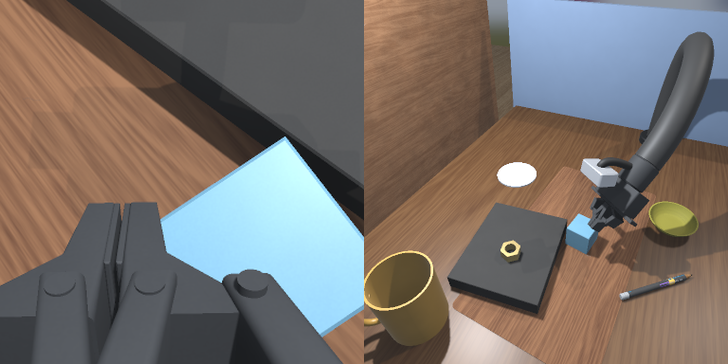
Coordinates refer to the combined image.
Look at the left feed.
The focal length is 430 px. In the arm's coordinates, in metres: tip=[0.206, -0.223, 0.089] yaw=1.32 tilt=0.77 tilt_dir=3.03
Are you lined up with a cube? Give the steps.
Cube: at (281, 237)
Going straight down, the gripper lands at: (172, 260)
Offset right in the picture ≈ 0.036 m
Offset up in the picture ≈ 0.003 m
Picture right, in the arm's axes = (cos(yaw), sin(yaw)) = (cos(1.32), sin(1.32)) = (0.248, 0.969)
Picture up, in the arm's axes = (-sin(yaw), cos(yaw)) = (-0.969, 0.248)
Move = offset right × picture right + offset up × picture up = 0.036 × (0.248, 0.969) + 0.003 × (-0.969, 0.248) = (0.006, 0.036) m
New position = tip + move = (0.206, -0.223) + (0.006, 0.036) = (0.212, -0.187) m
Distance to move = √(0.006² + 0.036²) = 0.036 m
Lined up (within 0.02 m)? 0.036 ≥ 0.02, so no
